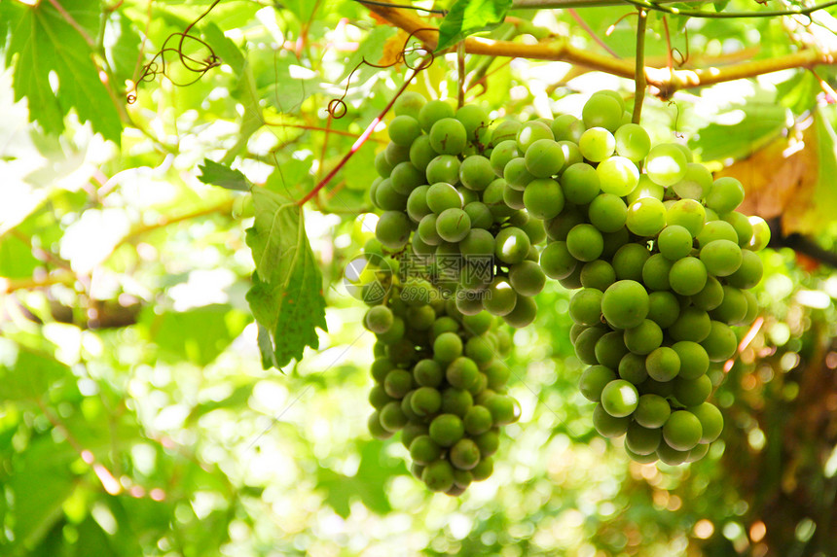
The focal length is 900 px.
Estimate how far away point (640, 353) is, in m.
0.37
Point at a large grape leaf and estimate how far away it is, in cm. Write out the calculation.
Location: (283, 279)
Opposite edges: (273, 191), (291, 359)
Apparent size = √((291 - 273)² + (359 - 191)²) = 169 px
Real size ≈ 8.6 cm
Distance from the camera = focal length × real size / apparent size = 900 × 8.6 / 169 = 45.8 cm
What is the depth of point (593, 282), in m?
0.38
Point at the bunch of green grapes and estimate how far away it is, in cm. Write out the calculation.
Location: (641, 269)
Opposite edges: (589, 100), (700, 456)
Apparent size = √((700 - 589)² + (456 - 100)²) = 373 px
Real size ≈ 15.6 cm
Distance from the camera = focal length × real size / apparent size = 900 × 15.6 / 373 = 37.6 cm
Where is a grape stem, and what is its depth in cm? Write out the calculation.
Location: (361, 138)
Opposite edges: (304, 204), (423, 64)
Apparent size = √((423 - 304)² + (204 - 64)²) = 184 px
Real size ≈ 9.3 cm
Distance from the camera = focal length × real size / apparent size = 900 × 9.3 / 184 = 45.5 cm
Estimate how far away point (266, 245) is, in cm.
44.7
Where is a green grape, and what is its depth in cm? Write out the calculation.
Location: (625, 303)
Opposite edges: (616, 327), (634, 281)
Apparent size = √((634 - 616)² + (327 - 281)²) = 49 px
Real size ≈ 2.0 cm
Distance from the camera = focal length × real size / apparent size = 900 × 2.0 / 49 = 36.7 cm
